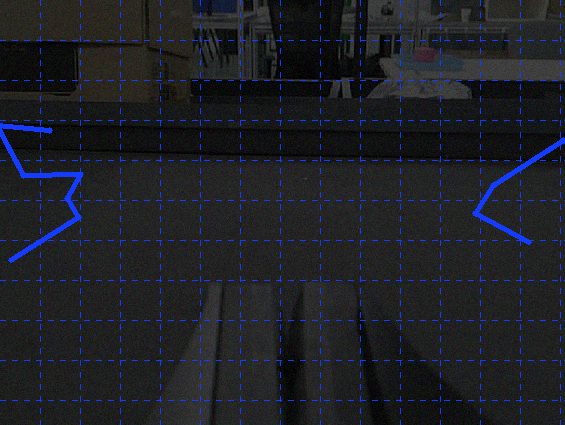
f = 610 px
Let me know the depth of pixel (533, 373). Pixel (533, 373) sits about 413 millimetres away.
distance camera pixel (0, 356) Maybe 432 millimetres.
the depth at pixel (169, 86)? 1034 millimetres.
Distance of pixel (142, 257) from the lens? Pixel (142, 257) sits about 583 millimetres away.
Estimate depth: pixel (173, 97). Roughly 1061 millimetres.
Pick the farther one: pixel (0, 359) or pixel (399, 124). Probably pixel (399, 124).
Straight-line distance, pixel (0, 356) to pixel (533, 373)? 356 millimetres or so.
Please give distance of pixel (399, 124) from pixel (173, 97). Around 406 millimetres.
